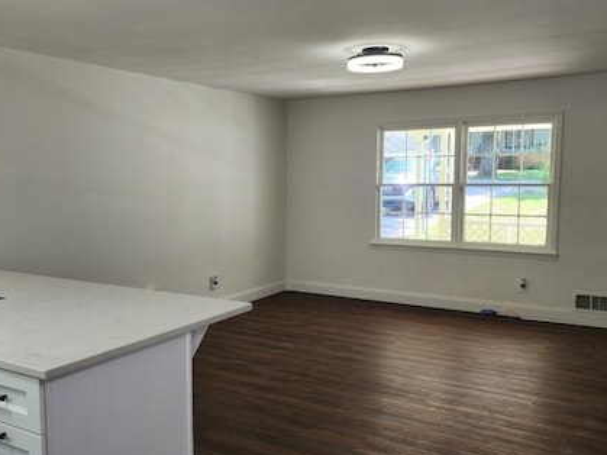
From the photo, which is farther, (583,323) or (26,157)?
(583,323)

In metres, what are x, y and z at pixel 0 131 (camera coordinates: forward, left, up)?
(3.95, 2.06, 0.66)

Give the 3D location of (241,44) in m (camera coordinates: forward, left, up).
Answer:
(3.98, 0.42, 1.21)

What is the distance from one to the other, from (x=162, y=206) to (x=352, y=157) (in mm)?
2443

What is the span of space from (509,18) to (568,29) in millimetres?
579

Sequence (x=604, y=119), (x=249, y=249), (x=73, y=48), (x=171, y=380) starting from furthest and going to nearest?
(x=249, y=249) → (x=604, y=119) → (x=73, y=48) → (x=171, y=380)

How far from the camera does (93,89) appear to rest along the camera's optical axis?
4647 mm

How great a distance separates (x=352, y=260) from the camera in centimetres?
701

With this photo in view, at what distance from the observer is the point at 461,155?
6351 mm

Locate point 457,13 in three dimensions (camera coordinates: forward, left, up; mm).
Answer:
(3369, -831, 1165)

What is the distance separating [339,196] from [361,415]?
3.79 meters

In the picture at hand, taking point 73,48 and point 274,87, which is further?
point 274,87

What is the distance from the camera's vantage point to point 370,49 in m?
4.24

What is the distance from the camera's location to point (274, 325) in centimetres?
565

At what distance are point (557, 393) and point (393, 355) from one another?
3.95 ft

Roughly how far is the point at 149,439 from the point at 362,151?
516cm

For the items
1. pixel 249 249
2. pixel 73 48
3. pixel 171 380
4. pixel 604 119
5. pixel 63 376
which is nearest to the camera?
pixel 63 376

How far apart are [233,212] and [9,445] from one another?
15.4 feet

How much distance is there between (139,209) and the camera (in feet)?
17.0

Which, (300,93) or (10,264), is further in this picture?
(300,93)

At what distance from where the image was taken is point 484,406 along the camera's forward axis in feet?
12.3

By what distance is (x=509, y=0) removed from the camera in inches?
124

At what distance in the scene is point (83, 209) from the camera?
4.62 meters
